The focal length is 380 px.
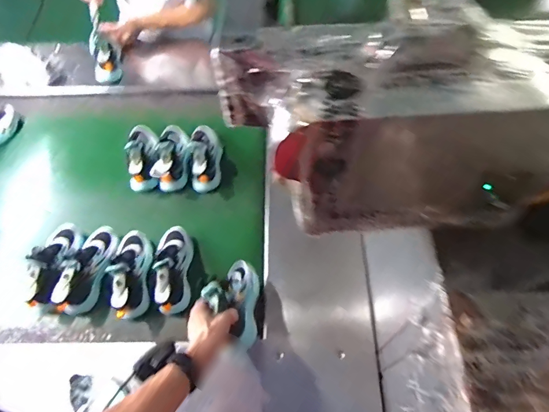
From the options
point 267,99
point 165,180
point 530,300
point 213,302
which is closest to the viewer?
point 267,99

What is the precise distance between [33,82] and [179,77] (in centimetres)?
46.3

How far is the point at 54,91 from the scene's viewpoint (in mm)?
1334

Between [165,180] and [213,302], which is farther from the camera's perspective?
[165,180]

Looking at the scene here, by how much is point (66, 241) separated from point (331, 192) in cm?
82.0

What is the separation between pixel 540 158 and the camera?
0.354 meters

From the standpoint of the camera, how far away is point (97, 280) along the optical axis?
932 mm

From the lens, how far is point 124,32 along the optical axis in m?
1.325

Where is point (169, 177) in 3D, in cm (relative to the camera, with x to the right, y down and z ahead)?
(-28.0, -7.6, 103.9)

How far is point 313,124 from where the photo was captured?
0.311m

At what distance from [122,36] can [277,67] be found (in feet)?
3.939

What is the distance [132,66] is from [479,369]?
4.503ft

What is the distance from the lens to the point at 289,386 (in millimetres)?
790

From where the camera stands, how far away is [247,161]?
3.611ft

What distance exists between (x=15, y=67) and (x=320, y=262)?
1.183 meters

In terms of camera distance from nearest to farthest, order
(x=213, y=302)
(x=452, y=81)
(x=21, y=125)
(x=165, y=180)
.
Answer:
1. (x=452, y=81)
2. (x=213, y=302)
3. (x=165, y=180)
4. (x=21, y=125)

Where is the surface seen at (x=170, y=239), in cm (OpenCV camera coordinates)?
(-25.6, 8.4, 95.6)

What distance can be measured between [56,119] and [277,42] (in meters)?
1.141

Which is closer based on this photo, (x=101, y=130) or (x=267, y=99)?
(x=267, y=99)

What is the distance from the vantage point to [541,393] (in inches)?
15.44

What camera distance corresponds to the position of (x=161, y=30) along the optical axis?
1382 mm

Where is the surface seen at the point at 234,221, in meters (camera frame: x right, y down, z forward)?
(-0.105, 0.042, 1.017)

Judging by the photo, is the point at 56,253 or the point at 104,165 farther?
the point at 104,165
